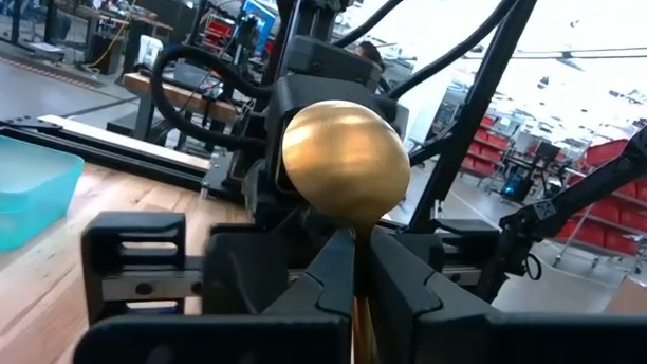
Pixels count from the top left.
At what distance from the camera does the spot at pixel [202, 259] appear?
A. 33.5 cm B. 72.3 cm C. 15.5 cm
C
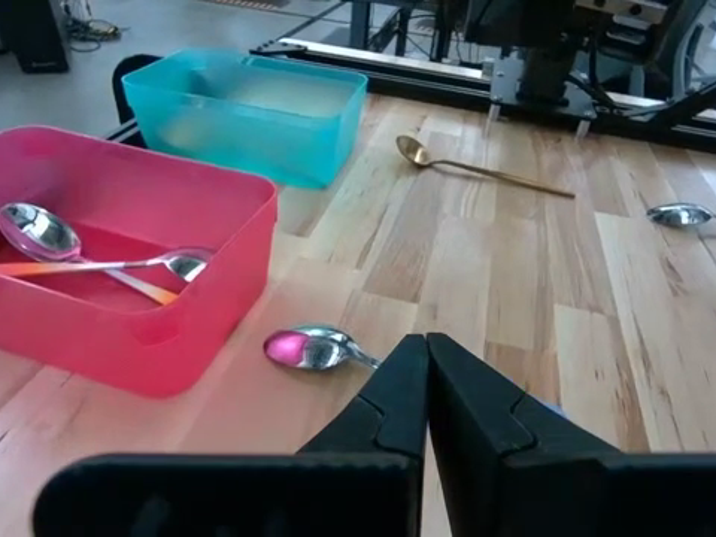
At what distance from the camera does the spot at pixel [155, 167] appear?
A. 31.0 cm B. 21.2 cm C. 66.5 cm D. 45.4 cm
A
